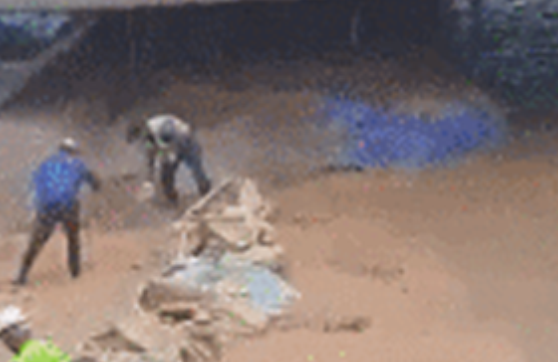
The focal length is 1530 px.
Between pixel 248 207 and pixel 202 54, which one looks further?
pixel 202 54

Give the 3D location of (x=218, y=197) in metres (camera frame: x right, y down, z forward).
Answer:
(-0.62, 0.17, 15.72)

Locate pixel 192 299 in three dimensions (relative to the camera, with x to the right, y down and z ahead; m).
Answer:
(-0.70, 0.96, 12.30)

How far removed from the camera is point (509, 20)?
87.1 ft

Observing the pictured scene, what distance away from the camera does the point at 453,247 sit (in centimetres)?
1498

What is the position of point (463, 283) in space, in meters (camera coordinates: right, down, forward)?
(1.65, 0.92, 13.83)

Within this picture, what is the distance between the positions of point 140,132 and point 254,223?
2490 mm

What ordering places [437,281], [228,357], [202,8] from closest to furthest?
1. [228,357]
2. [437,281]
3. [202,8]

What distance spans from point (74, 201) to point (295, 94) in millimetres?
6071

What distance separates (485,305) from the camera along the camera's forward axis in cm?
1320

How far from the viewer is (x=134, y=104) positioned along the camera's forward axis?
20.3m

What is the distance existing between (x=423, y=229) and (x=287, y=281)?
8.22ft

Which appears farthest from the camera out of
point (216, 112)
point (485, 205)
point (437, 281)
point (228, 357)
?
point (216, 112)

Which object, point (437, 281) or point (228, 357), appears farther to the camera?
point (437, 281)

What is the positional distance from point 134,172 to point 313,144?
7.08 ft

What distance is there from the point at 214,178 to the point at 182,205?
3.04ft

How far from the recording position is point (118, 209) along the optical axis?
55.0ft

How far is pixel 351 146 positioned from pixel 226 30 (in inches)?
213

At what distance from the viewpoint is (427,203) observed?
647 inches

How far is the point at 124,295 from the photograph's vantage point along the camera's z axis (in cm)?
1379

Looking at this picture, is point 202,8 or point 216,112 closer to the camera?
point 216,112

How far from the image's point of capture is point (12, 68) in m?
24.3

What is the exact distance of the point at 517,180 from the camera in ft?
56.6
